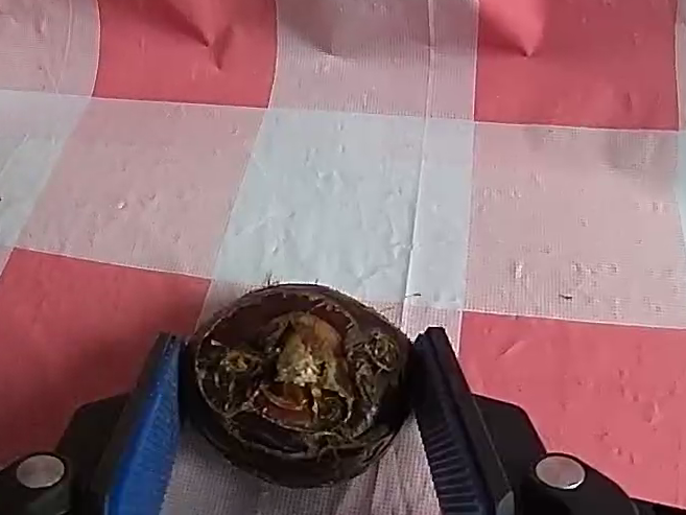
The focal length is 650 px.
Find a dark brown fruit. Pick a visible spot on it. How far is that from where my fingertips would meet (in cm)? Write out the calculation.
Where the fingertips would meet: at (305, 370), depth ≈ 12.9 cm
Dark brown fruit: at (299, 397), depth ≈ 10.1 cm
Forward = object depth - fingertip depth = 10.1 - 12.9 = -2.8 cm
Right of the fingertips ≈ -0.1 cm
Down from the fingertips ≈ -0.3 cm
Straight-line distance = √(forward² + right² + down²) = √((-2.8)² + (-0.1)² + (-0.3)²) = 2.8 cm
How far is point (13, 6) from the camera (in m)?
0.19
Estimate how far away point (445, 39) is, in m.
0.17
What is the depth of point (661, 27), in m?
0.15
